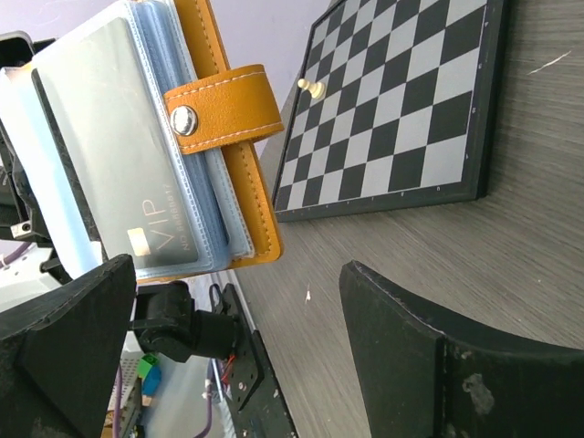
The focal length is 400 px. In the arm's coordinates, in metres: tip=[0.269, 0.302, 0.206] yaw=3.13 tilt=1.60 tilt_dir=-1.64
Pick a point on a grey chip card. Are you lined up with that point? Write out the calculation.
Grey chip card: at (90, 81)
Where the gripper would land, going straight down: (236, 264)
Offset right in the picture ≈ 0.021 m (measured parallel to the ground, though from here the point appears left of the landing spot)
Offset up in the picture ≈ 0.042 m
Picture right, in the arm's axes = (cos(yaw), sin(yaw)) = (cos(3.13), sin(3.13)) = (-1.000, 0.012)
Picture up, in the arm's axes = (-sin(yaw), cos(yaw)) = (-0.012, -1.000)
Move = offset right × picture right + offset up × picture up = 0.021 × (-1.000, 0.012) + 0.042 × (-0.012, -1.000) = (-0.022, -0.042) m
New position = tip + move = (0.269, 0.302) + (-0.022, -0.042) = (0.247, 0.260) m
Length of the move = √((-0.022)² + (-0.042)²) = 0.047 m
Lined up (within 0.02 m)? 0.047 ≥ 0.02, so no
